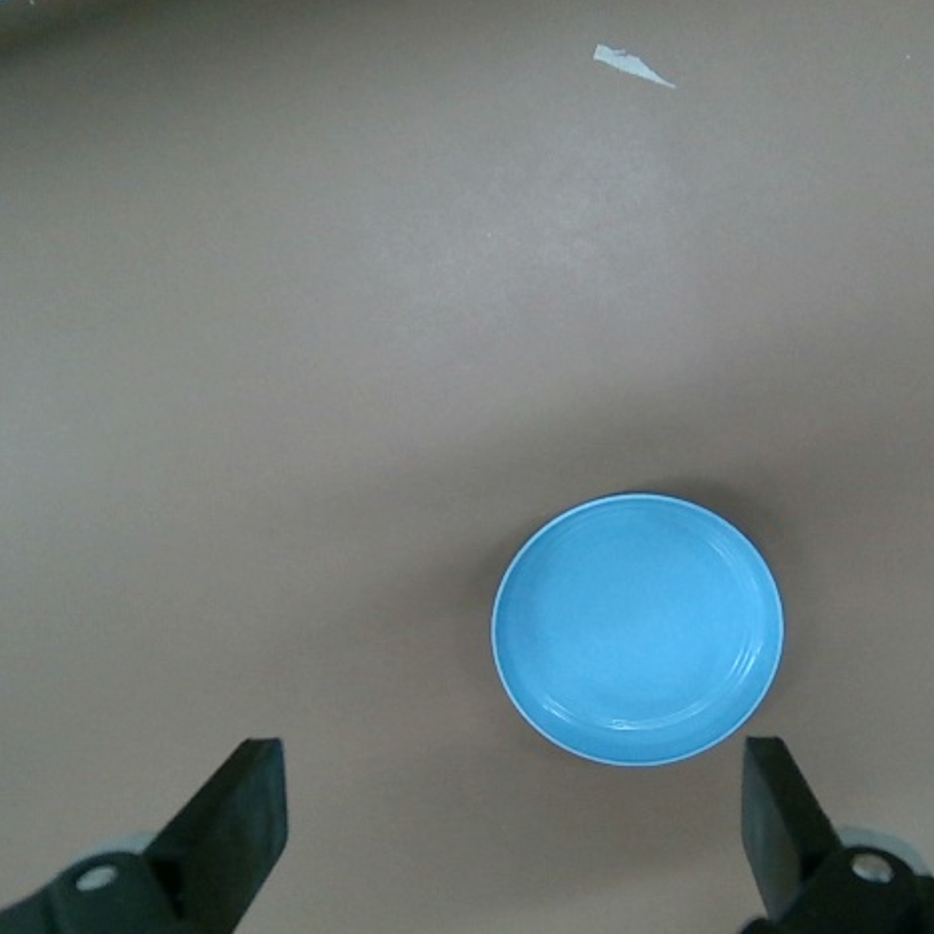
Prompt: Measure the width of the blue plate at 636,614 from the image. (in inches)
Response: 7.7

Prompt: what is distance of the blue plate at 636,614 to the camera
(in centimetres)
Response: 54.1

